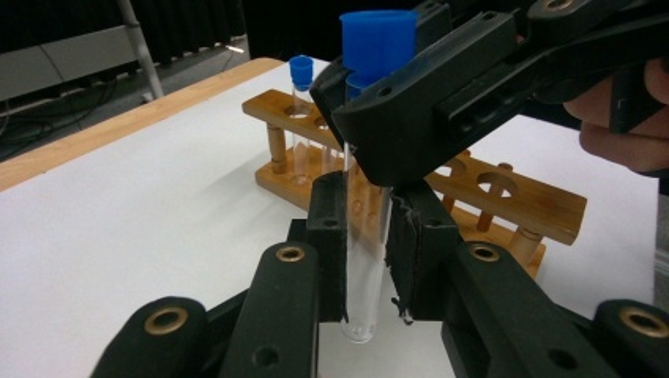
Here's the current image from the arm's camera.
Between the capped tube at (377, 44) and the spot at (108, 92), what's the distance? Looks like 2267 millimetres.
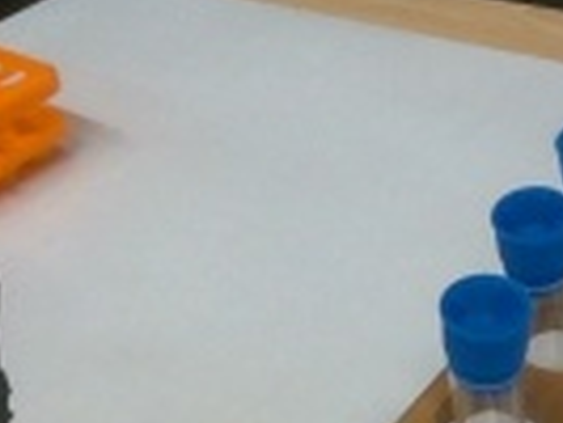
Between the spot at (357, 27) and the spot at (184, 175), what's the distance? Looks like 170 millimetres.
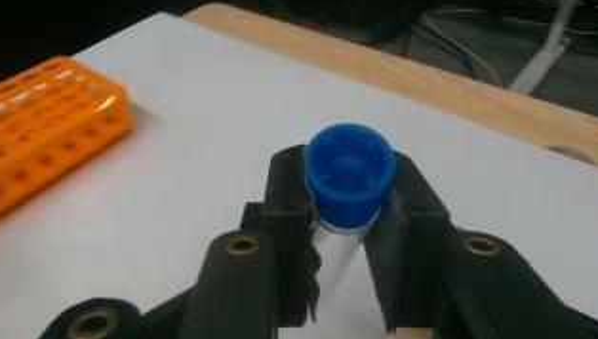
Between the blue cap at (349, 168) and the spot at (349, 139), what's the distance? Looks like 7 millimetres.
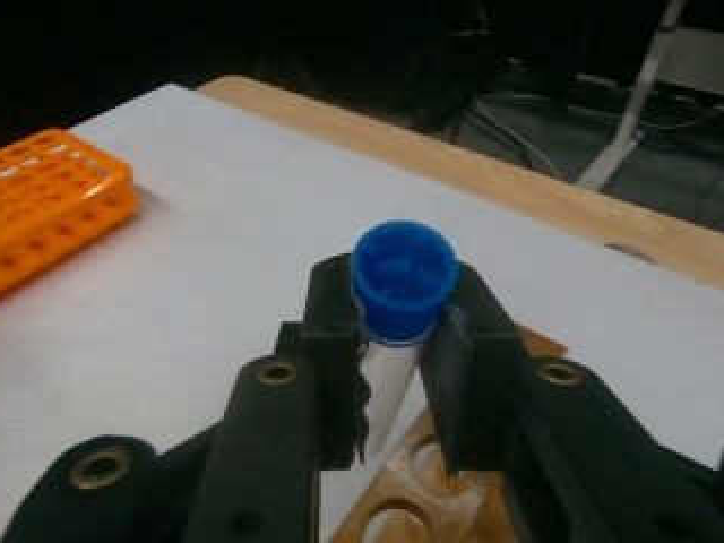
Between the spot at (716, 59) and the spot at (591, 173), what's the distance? Looks like 412 millimetres.
